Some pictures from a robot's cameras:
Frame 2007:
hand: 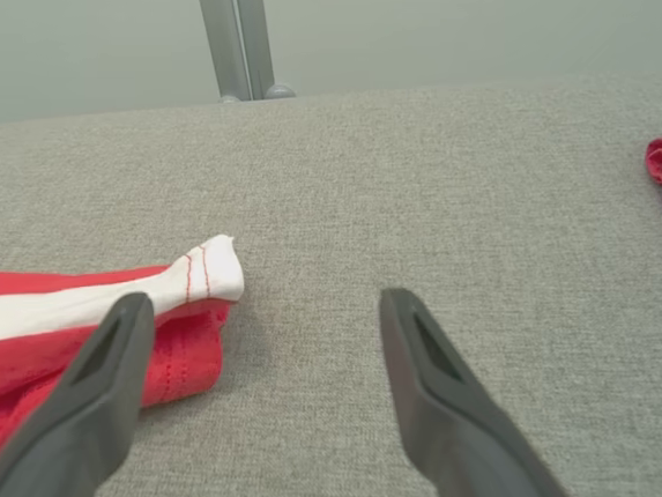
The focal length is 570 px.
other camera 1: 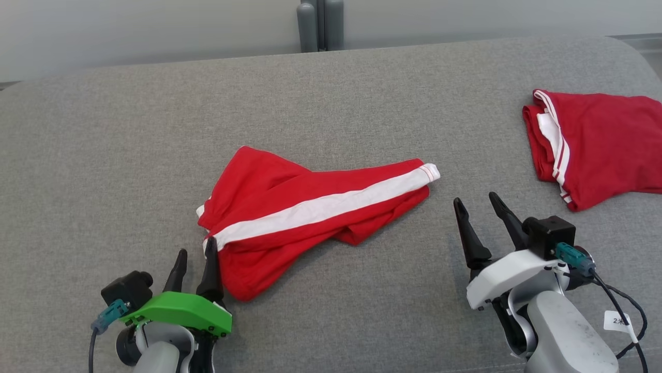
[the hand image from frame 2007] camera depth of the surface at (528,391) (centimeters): 19
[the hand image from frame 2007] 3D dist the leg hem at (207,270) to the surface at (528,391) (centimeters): 11
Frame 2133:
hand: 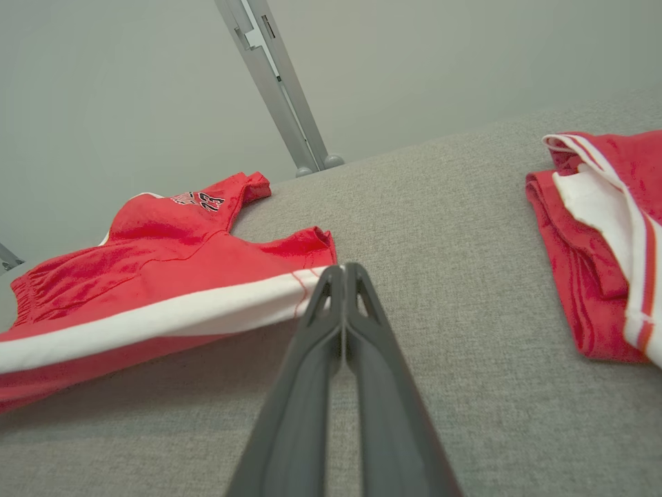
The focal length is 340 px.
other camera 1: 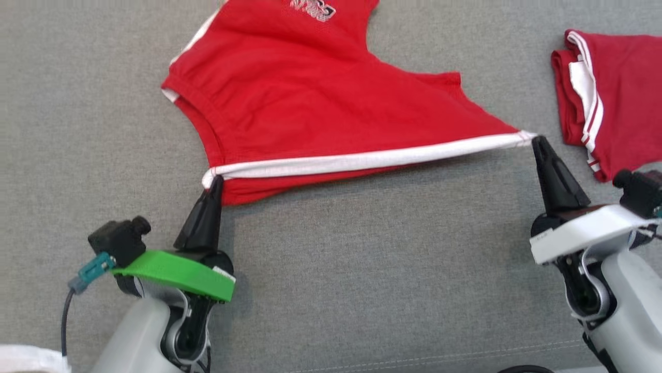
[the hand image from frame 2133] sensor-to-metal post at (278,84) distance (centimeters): 61
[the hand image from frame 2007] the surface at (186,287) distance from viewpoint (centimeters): 17
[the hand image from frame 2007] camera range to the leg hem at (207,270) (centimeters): 17
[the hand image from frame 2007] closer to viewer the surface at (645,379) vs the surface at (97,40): surface at (645,379)
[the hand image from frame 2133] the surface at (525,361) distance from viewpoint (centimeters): 14
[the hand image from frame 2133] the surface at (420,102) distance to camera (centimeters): 61
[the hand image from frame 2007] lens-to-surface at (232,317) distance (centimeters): 22
